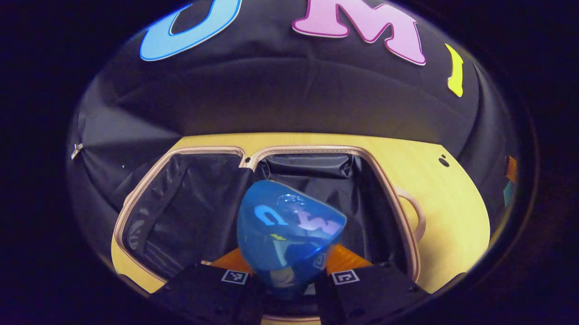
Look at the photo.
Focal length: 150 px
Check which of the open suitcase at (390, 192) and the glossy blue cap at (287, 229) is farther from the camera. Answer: Of the open suitcase at (390, 192) and the glossy blue cap at (287, 229), the one farther from the camera is the open suitcase.
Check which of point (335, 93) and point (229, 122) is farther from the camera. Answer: Of point (335, 93) and point (229, 122), the one farther from the camera is point (229, 122).
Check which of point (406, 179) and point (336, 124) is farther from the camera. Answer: Of point (406, 179) and point (336, 124), the one farther from the camera is point (336, 124).
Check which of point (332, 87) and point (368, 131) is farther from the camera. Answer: Of point (332, 87) and point (368, 131), the one farther from the camera is point (368, 131).
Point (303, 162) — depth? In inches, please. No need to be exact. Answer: Along the camera's viewing axis, point (303, 162) is 12in out.
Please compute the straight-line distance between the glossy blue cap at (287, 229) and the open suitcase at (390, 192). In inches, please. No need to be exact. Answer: The glossy blue cap at (287, 229) and the open suitcase at (390, 192) sit about 7in from each other.
